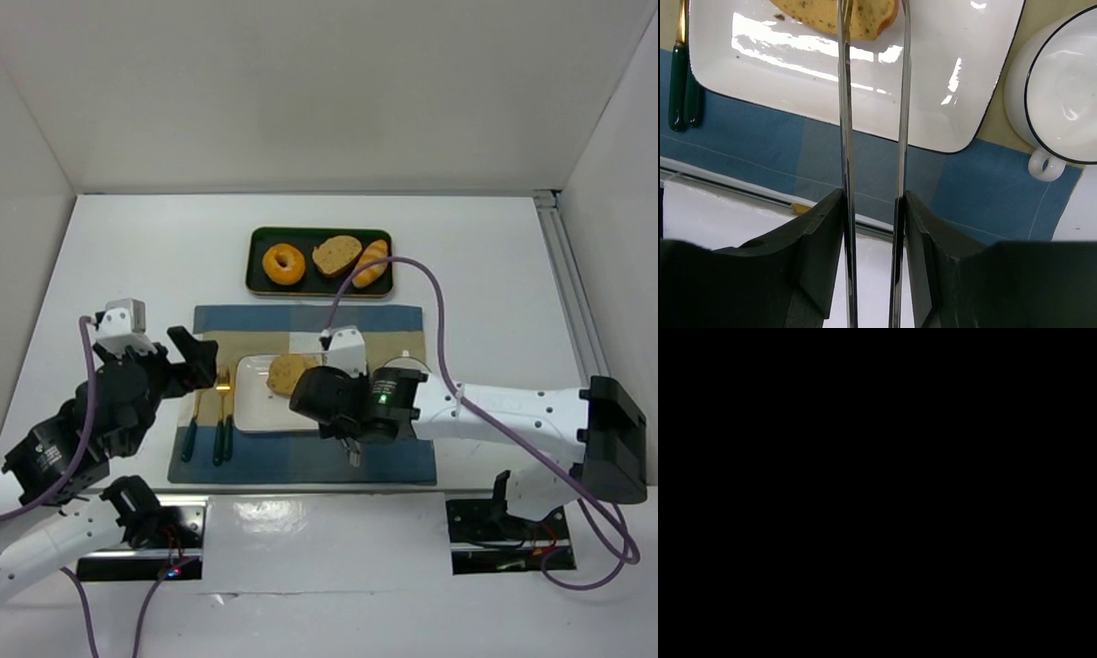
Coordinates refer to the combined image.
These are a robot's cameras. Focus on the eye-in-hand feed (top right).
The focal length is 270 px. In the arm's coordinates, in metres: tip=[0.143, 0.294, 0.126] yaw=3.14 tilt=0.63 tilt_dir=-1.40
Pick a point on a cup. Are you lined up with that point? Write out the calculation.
Cup: at (1063, 90)
Spot straight below the gripper: (893, 154)
Error right in the picture ≈ 0.139 m
Error up in the picture ≈ 0.058 m
Picture right, in the arm's axes = (cos(yaw), sin(yaw)) = (cos(3.14), sin(3.14)) = (-1.000, 0.002)
Picture up, in the arm's axes = (-sin(yaw), cos(yaw)) = (-0.002, -1.000)
Move = error right × picture right + error up × picture up = 0.139 × (-1.000, 0.002) + 0.058 × (-0.002, -1.000) = (-0.139, -0.058) m
Goal = tip + move = (0.143, 0.294) + (-0.139, -0.058) = (0.004, 0.236) m
Distance to move = √((-0.139)² + (-0.058)²) = 0.151 m
Lined up (within 0.02 m)? 0.151 ≥ 0.02, so no
